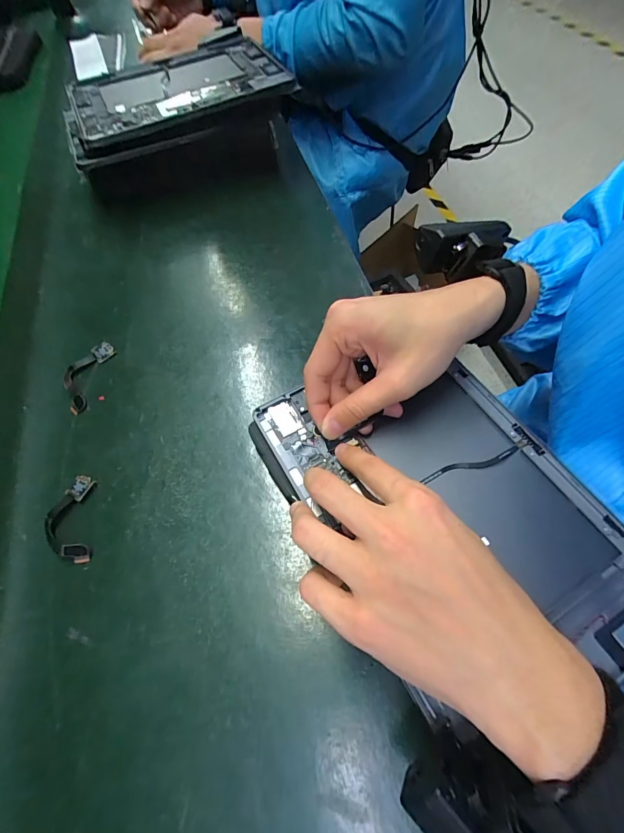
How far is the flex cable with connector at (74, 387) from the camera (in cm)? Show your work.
Opposite edges: (109, 343), (72, 413)
Physical size ≈ 7.6 cm
Apparent size = √((109 − 72)² + (413 − 343)²) = 79 px
Focal length ≈ 370 px
Depth = focal length × physical size / apparent size = 370 × 7.6 / 79 = 35.6 cm
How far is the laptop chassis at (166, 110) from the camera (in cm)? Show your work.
Opposite edges: (70, 151), (294, 79)
Physical size ≈ 30.5 cm
Apparent size = √((294 − 70)² + (151 − 79)²) = 235 px
Depth = focal length × physical size / apparent size = 370 × 30.5 / 235 = 48.0 cm
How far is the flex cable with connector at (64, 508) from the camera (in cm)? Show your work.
Opposite edges: (81, 475), (74, 564)
Physical size ≈ 6.8 cm
Apparent size = √((81 − 74)² + (564 − 475)²) = 89 px
Depth = focal length × physical size / apparent size = 370 × 6.8 / 89 = 28.3 cm
